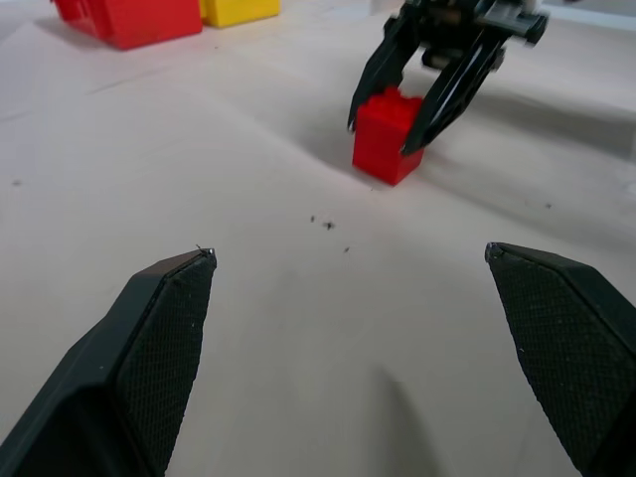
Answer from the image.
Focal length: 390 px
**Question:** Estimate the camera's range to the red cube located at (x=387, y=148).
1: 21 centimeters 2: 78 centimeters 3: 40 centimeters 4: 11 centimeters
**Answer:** 1

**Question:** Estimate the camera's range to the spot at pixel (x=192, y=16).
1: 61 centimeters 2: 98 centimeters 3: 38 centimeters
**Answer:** 3

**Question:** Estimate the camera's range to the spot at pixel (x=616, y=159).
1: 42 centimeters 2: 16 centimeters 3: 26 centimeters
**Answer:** 3

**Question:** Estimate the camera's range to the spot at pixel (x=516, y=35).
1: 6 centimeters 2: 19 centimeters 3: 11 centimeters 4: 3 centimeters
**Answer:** 2

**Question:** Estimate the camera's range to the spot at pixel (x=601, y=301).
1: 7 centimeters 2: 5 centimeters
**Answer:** 1

